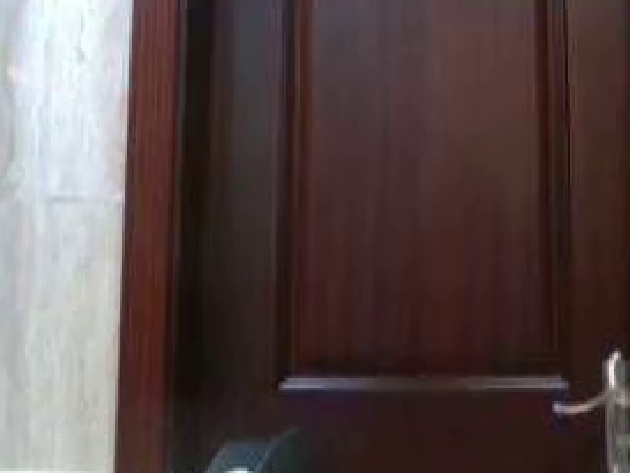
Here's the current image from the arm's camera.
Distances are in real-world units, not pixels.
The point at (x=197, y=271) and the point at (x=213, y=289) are 3.7 centimetres apart.
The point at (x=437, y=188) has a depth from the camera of 116.8 centimetres.
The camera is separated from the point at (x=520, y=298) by 112.8 centimetres.
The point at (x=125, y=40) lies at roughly 120.1 centimetres from the camera.
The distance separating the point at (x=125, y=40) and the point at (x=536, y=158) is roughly 64.5 centimetres.
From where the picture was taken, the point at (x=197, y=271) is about 118.6 centimetres away.
